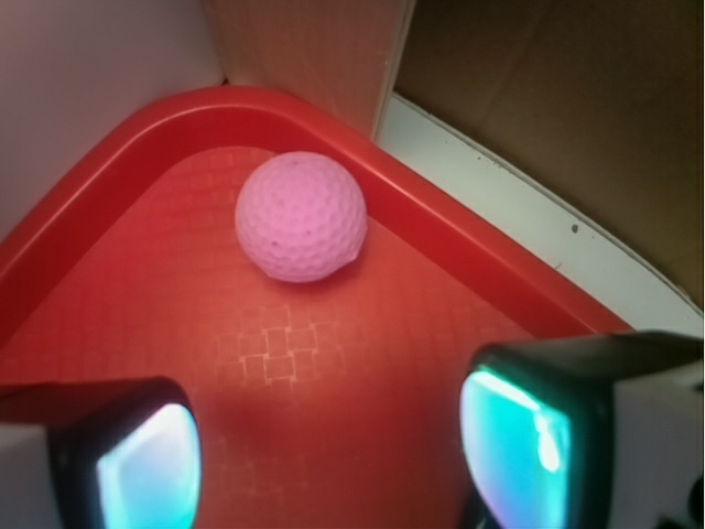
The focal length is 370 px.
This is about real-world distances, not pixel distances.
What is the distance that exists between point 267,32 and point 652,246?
0.554 feet

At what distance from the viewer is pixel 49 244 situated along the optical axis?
0.121 metres

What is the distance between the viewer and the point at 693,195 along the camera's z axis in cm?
11.2

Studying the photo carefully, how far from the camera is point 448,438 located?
0.120 metres

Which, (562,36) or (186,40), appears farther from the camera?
(186,40)

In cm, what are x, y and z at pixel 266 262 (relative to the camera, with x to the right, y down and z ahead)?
(-2.0, -0.2, 10.5)

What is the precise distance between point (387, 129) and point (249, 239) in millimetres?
88

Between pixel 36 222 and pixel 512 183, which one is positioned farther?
pixel 512 183

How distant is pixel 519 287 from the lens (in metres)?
0.121

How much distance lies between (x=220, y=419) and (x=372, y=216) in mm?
90

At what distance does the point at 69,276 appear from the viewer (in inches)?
5.10

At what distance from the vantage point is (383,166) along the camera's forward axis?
12.6 centimetres

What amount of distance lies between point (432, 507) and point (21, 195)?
0.173 metres

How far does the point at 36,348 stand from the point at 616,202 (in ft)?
0.736

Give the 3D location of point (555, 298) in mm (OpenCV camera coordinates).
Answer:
(73, 9, 117)

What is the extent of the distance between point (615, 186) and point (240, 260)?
0.144m

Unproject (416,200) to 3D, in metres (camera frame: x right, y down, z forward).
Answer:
(0.028, -0.024, 0.124)

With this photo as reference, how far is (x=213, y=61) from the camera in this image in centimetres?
14.8

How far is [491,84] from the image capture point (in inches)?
5.18

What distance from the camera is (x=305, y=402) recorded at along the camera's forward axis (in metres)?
0.121
